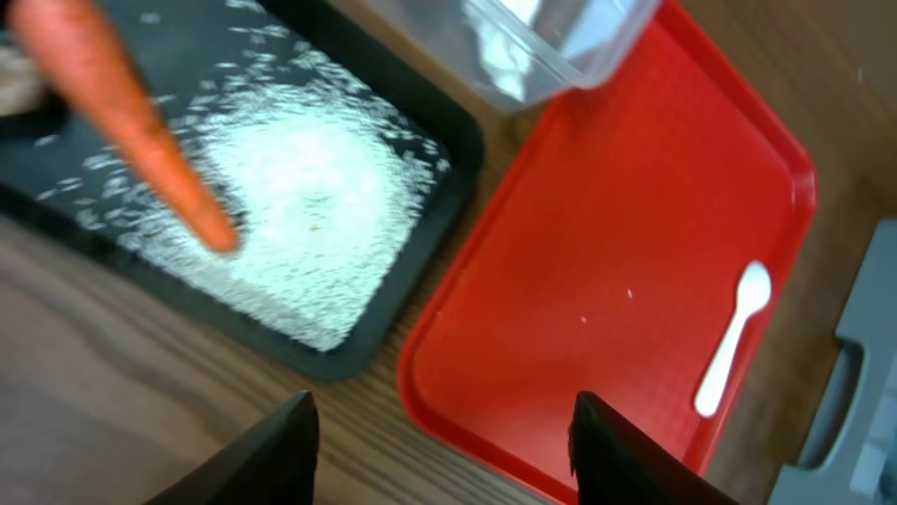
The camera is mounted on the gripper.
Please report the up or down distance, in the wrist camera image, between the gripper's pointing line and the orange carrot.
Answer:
0.074m up in the tool frame.
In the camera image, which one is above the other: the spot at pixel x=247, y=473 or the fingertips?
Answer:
In the camera image, the fingertips are above the spot at pixel x=247, y=473.
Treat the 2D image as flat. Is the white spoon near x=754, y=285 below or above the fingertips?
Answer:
The white spoon near x=754, y=285 appears above the fingertips in the 2D image.
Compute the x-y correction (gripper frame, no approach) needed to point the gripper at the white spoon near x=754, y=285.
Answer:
Move the gripper 0.291m right and 0.143m down.
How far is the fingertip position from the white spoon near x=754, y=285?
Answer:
My estimate: 0.443m.
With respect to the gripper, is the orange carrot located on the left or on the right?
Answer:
Left, judging by the image.
